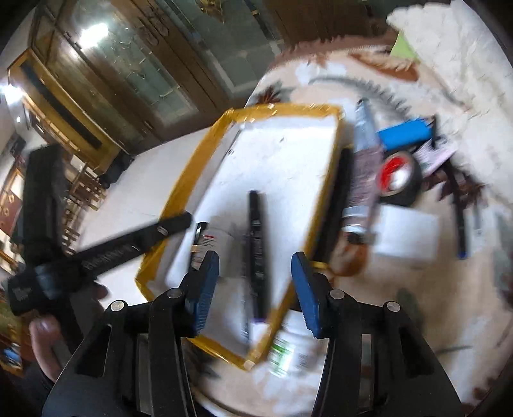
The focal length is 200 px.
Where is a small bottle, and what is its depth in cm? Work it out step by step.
Position in the image: (218, 236)
Edge pixels: (199, 240), (231, 249)
Size in pixels = √((231 − 199)² + (249 − 240)²) = 33 px
Real size ≈ 3.5 cm
Depth = focal length × real size ÷ size in pixels = 200 × 3.5 ÷ 33 = 21.2 cm
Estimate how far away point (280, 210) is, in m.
0.215
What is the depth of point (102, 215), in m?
1.827
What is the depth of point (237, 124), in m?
0.303
